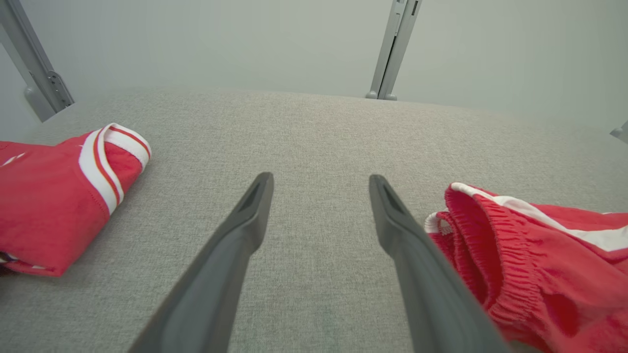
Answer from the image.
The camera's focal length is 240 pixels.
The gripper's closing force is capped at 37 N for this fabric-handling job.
**Question:** Depth order question: does the point at (522, 273) come after the point at (436, 52) going away from the camera? Reply YES or NO.
**Answer:** NO.

**Question:** Please tell me the depth of the point at (481, 144) as seen from the camera.
**Answer:** 0.333 metres.

**Question:** closer one? the point at (299, 110) / the point seen at (470, 236)
**Answer:** The point seen at (470, 236).

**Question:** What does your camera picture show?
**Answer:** It shows red and white fabric items lying on either side of a grey surface, with two dark gripper fingers reaching in from the bottom.

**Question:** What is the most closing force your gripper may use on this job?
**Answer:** 37 N

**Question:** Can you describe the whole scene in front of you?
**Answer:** A grey, textured surface fills most of the view, with a bundle of red fabric with white trim at the left and another at the right. Two dark gripper fingers point forward over the bare middle area. Behind the surface are a plain pale background and some grey metal posts.

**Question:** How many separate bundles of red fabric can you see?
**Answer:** Two

